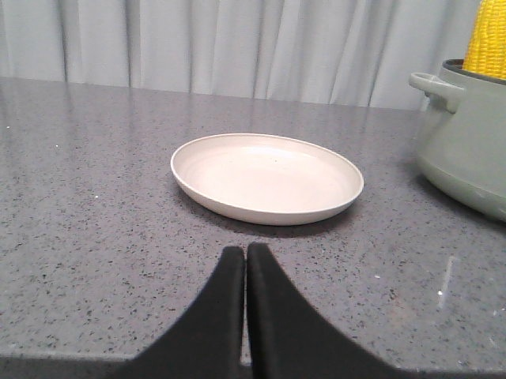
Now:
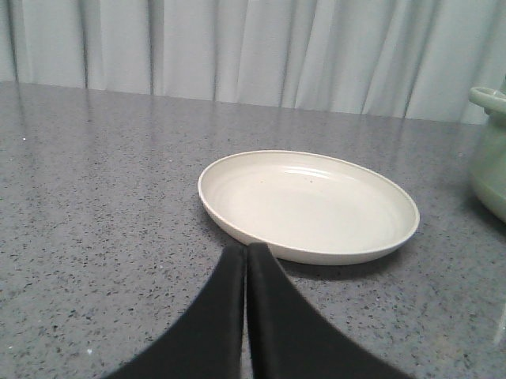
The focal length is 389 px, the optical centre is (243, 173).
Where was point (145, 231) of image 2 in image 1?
[123, 202]
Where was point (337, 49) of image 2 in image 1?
[305, 43]
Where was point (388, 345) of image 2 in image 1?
[328, 284]
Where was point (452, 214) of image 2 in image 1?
[398, 186]
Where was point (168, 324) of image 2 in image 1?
[142, 271]
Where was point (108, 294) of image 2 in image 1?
[90, 250]
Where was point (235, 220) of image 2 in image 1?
[204, 192]
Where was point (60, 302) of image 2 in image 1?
[48, 256]
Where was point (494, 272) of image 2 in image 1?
[427, 230]
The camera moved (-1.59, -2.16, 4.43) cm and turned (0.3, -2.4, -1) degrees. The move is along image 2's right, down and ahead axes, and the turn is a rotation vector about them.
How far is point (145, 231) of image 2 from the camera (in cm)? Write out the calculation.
In image 1: (123, 202)
Lens distortion: small
With the camera's turn undone = (123, 202) rotated by (-0.3, 2.4, 1) degrees = (140, 202)
Disparity in y = 202 - 231 = -29 px
Pixels from centre = 202 - 173 = 29 px
Depth = (focal length × move down - pixels from centre × move ahead) / disparity = (389 × (-2.16) - 29 × 4.43) / (-29) = (-840.24 - 128.47) / (-29) = -968.71 / (-29) = 33.4 cm
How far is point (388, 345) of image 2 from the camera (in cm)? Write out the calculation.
In image 1: (328, 284)
Lens distortion: small
With the camera's turn undone = (328, 284) rotated by (-0.3, 2.4, 1) degrees = (343, 289)
Disparity in y = 289 - 345 = -56 px
Pixels from centre = 289 - 173 = 116 px
Depth = (focal length × move down - pixels from centre × move ahead) / disparity = (389 × (-2.16) - 116 × 4.43) / (-56) = (-840.24 - 513.88) / (-56) = -1354.12 / (-56) = 24.2 cm
